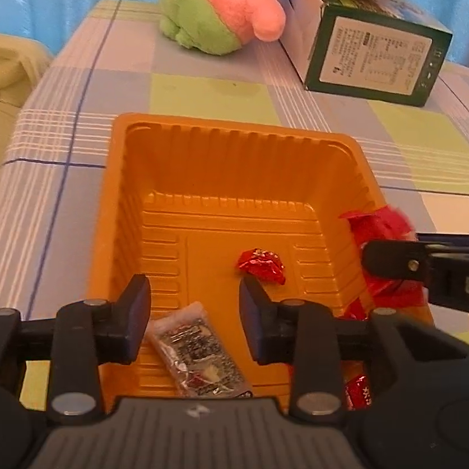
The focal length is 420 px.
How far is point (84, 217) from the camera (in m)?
0.34
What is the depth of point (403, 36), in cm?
48.6
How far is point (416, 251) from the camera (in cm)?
17.9
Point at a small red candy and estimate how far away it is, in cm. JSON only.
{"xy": [256, 261], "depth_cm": 31.4}
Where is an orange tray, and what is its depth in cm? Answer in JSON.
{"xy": [194, 193], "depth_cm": 37.3}
